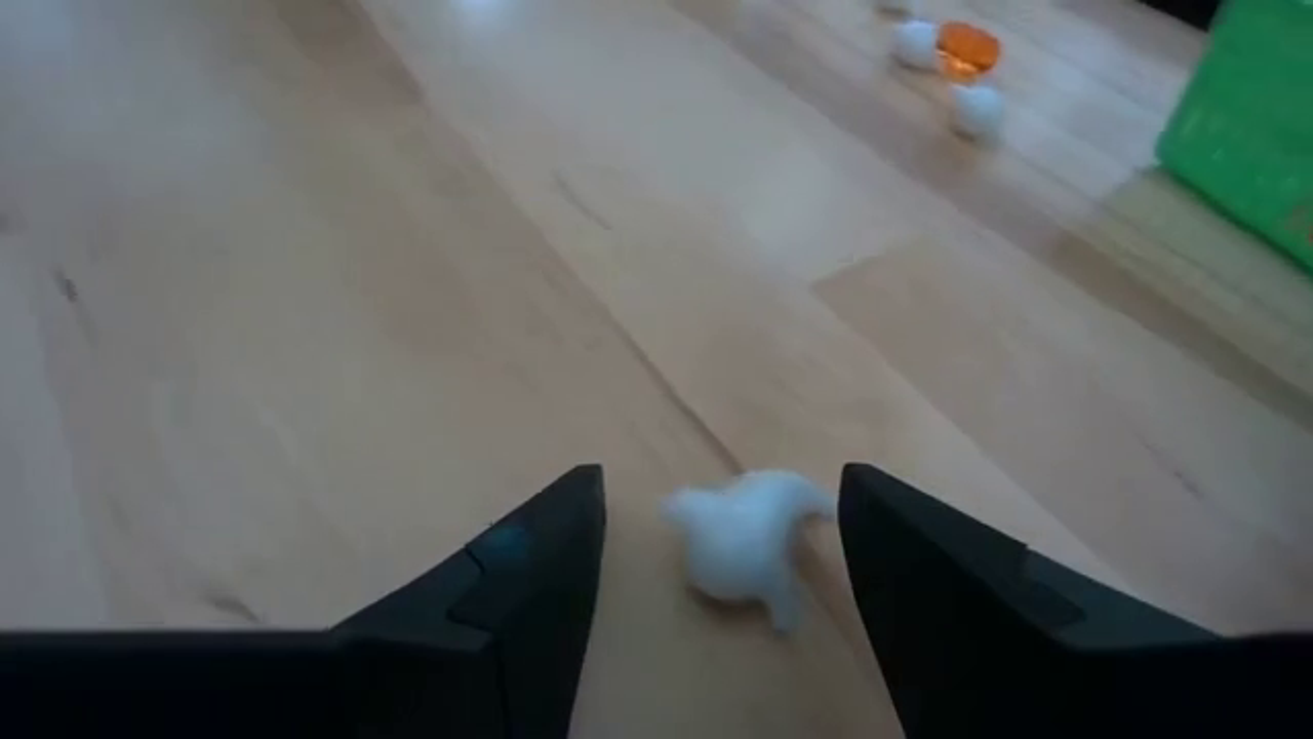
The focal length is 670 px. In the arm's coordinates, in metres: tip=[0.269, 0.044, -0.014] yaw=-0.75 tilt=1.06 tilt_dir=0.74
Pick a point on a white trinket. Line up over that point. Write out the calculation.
White trinket: pixel (749, 538)
Where the gripper would land: (721, 502)
Error right in the image ≈ 0.004 m
Error up in the image ≈ -0.007 m
Image right, in the arm's axes = (cos(yaw), sin(yaw)) = (cos(-0.75), sin(-0.75)) = (0.732, -0.682)
Image up, in the arm's axes = (-sin(yaw), cos(yaw)) = (0.682, 0.732)
Move = error right × image right + error up × image up = 0.004 × (0.732, -0.682) + (-0.007) × (0.682, 0.732) = (-0.002, -0.008) m
Goal = tip + move = (0.269, 0.044) + (-0.002, -0.008) = (0.267, 0.036) m
Length of the move = √((-0.002)² + (-0.008)²) = 0.008 m
Already lined up (within 0.02 m)? 0.008 < 0.02, so yes
